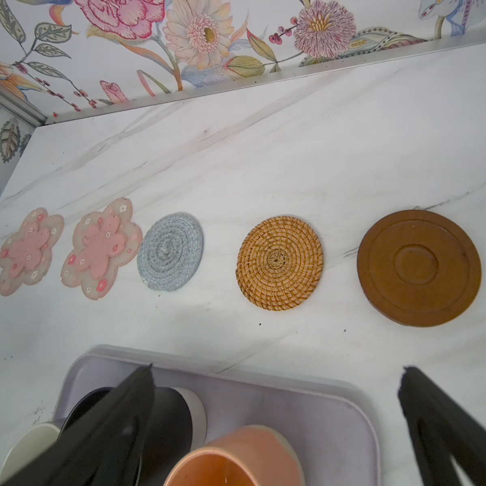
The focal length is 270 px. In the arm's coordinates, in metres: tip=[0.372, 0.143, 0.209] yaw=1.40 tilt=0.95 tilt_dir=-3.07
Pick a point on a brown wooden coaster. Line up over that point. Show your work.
Brown wooden coaster: at (419, 258)
Going straight down, the gripper lands at: (342, 378)
Offset right in the image ≈ 0.085 m
Offset up in the image ≈ 0.100 m
Image right, in the arm's axes = (cos(yaw), sin(yaw)) = (cos(1.40), sin(1.40)) = (0.170, 0.985)
Image up, in the arm's axes = (-sin(yaw), cos(yaw)) = (-0.985, 0.170)
Move = offset right · image right + offset up · image up = 0.085 · (0.170, 0.985) + 0.100 · (-0.985, 0.170) = (-0.084, 0.101) m
Target = tip + move = (0.372, 0.143) + (-0.084, 0.101) = (0.288, 0.244) m
Distance to move = √((-0.084)² + 0.101²) = 0.131 m
Lined up before the move (within 0.02 m)? 0.131 ≥ 0.02, so no
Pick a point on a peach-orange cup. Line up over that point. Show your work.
Peach-orange cup: at (251, 458)
Going straight down, the gripper lands at: (342, 378)
Offset right in the image ≈ -0.056 m
Offset up in the image ≈ -0.045 m
Image right, in the arm's axes = (cos(yaw), sin(yaw)) = (cos(1.40), sin(1.40)) = (0.170, 0.985)
Image up, in the arm's axes = (-sin(yaw), cos(yaw)) = (-0.985, 0.170)
Move = offset right · image right + offset up · image up = -0.056 · (0.170, 0.985) + (-0.045) · (-0.985, 0.170) = (0.035, -0.063) m
Target = tip + move = (0.372, 0.143) + (0.035, -0.063) = (0.407, 0.080) m
Distance to move = √(0.035² + (-0.063)²) = 0.072 m
Lined up before the move (within 0.02 m)? 0.072 ≥ 0.02, so no
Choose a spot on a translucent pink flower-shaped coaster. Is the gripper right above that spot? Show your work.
Translucent pink flower-shaped coaster: at (105, 237)
Going straight down, the gripper lands at: (342, 378)
Offset right in the image ≈ -0.354 m
Offset up in the image ≈ 0.185 m
Image right, in the arm's axes = (cos(yaw), sin(yaw)) = (cos(1.40), sin(1.40)) = (0.170, 0.985)
Image up, in the arm's axes = (-sin(yaw), cos(yaw)) = (-0.985, 0.170)
Move = offset right · image right + offset up · image up = -0.354 · (0.170, 0.985) + 0.185 · (-0.985, 0.170) = (-0.242, -0.317) m
Target = tip + move = (0.372, 0.143) + (-0.242, -0.317) = (0.130, -0.174) m
Distance to move = √((-0.242)² + (-0.317)²) = 0.399 m
Lined up (within 0.02 m)? 0.399 ≥ 0.02, so no
